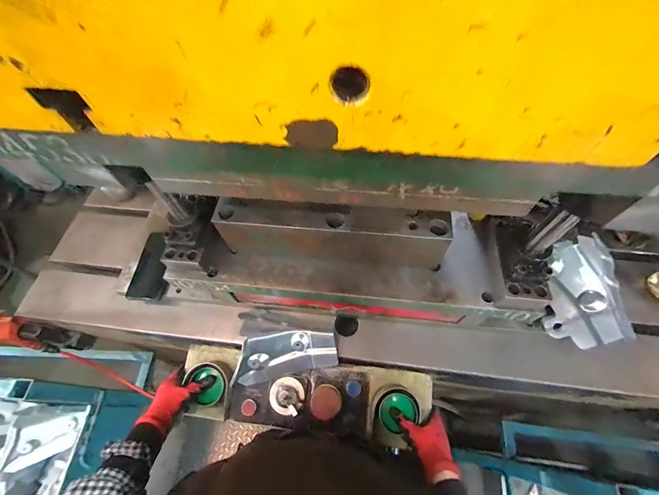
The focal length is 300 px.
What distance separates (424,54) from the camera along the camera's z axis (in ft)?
0.524

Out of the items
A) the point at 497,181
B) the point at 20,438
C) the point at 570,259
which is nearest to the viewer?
the point at 497,181

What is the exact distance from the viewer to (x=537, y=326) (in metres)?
0.592

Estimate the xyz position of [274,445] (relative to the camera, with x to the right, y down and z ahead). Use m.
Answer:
(-0.095, 0.344, 0.528)

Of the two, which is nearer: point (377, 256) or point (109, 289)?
point (377, 256)

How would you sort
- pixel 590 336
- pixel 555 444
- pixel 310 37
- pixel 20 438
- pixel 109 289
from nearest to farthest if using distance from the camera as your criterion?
pixel 310 37 → pixel 590 336 → pixel 109 289 → pixel 20 438 → pixel 555 444

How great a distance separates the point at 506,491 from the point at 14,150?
1229 mm

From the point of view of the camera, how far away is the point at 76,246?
734 mm

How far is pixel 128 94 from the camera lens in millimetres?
207

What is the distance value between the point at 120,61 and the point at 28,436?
104.9cm

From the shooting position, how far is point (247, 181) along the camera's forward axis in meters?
0.319

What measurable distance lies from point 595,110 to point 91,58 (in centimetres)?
30.3

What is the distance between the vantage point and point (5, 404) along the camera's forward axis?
33.59 inches

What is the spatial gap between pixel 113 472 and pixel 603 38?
64.1 centimetres

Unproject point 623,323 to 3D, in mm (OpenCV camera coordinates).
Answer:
(481, 125, 497)

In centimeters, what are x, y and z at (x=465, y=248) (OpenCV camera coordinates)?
(25.2, 0.3, 56.3)

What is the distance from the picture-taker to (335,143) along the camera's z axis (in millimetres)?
221

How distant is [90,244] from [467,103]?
86.6 cm

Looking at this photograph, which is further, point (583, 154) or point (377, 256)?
point (377, 256)

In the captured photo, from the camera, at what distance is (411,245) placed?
0.535m

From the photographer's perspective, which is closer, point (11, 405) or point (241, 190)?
point (241, 190)

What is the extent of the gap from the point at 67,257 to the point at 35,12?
2.442 ft

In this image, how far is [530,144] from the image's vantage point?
20.1cm
